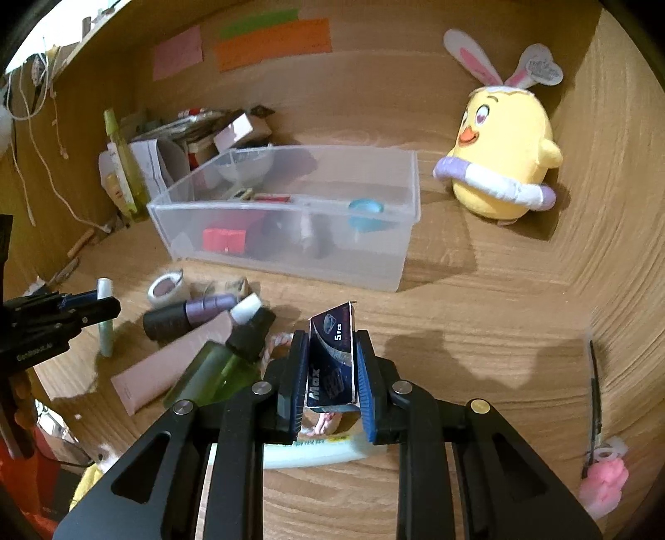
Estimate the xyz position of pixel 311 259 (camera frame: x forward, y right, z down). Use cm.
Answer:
(21.0, -1.4, -1.4)

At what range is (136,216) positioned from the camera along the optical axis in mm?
359

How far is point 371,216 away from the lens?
16.2cm

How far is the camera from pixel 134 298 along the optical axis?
22.6cm

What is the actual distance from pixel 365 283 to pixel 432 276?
0.211 ft

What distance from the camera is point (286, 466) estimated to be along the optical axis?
0.110 meters

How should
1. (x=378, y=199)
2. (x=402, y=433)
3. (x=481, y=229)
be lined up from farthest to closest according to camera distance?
1. (x=378, y=199)
2. (x=481, y=229)
3. (x=402, y=433)

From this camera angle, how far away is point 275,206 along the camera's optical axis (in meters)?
0.178

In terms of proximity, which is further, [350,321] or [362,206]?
[362,206]

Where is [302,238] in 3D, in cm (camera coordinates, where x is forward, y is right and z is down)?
(19.4, -1.9, -2.9)

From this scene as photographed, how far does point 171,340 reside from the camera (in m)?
0.184

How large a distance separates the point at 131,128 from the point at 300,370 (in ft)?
1.882

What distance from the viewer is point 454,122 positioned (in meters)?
0.309

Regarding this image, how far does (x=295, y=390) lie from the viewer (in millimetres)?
75

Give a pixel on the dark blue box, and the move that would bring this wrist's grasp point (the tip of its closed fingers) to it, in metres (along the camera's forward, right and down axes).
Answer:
(333, 366), offset (-0.027, 0.001, 0.001)

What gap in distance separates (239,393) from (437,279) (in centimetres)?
19.5

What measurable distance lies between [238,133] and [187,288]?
0.858ft

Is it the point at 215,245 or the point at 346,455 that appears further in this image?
the point at 215,245
